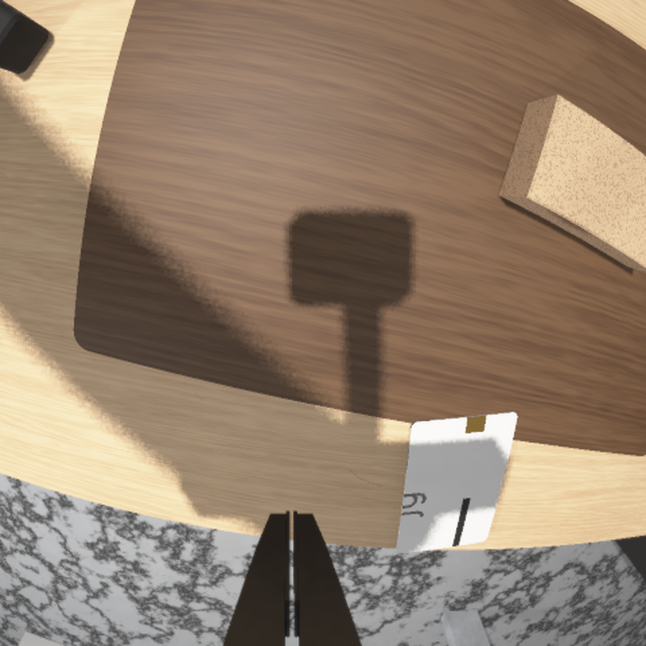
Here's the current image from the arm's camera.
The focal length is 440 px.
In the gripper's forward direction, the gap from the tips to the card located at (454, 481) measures 0.076 m.
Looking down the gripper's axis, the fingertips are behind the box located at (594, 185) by 0.052 m.
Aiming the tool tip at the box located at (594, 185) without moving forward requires 0.114 m right and 0.098 m up.
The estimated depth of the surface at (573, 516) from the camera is 0.213 m.
